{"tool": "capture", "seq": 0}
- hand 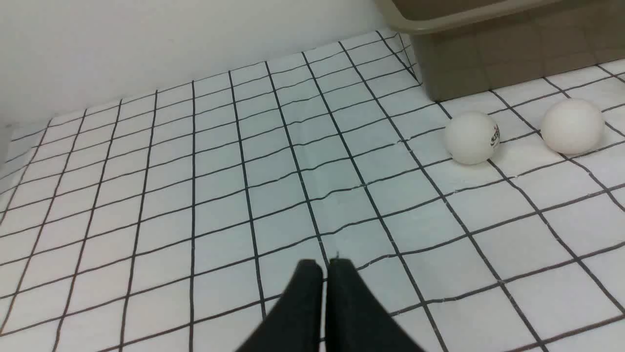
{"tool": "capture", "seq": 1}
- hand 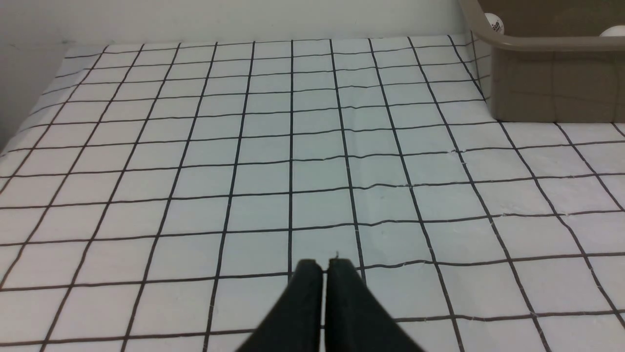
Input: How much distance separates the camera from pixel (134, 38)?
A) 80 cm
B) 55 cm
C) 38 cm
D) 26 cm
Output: B)
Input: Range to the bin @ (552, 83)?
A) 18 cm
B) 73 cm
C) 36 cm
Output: C)
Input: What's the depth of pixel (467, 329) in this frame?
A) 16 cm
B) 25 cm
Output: B)
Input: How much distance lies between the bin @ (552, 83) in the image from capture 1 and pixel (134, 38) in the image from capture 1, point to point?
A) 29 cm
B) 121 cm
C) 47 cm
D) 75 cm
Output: C)
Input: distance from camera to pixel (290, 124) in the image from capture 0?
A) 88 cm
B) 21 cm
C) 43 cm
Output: C)
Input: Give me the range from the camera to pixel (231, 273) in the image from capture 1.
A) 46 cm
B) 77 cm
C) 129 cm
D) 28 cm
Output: D)
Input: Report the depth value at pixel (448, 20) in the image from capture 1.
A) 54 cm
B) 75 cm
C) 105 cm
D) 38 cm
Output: A)
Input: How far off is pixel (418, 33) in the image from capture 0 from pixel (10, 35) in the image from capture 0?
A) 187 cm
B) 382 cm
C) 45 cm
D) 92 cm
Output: C)
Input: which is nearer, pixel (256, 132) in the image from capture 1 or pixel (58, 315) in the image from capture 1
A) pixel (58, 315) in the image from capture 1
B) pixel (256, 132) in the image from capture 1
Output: A)
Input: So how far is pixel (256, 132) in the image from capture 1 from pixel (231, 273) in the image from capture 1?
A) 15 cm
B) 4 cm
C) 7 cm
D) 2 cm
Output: A)
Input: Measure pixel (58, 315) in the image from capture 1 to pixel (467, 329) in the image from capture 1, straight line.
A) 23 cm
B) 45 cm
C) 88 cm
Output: A)
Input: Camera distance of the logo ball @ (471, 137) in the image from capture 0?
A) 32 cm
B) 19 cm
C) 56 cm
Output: A)
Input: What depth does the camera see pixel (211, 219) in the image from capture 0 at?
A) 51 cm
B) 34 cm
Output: B)
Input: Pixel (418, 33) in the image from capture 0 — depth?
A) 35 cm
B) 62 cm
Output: A)
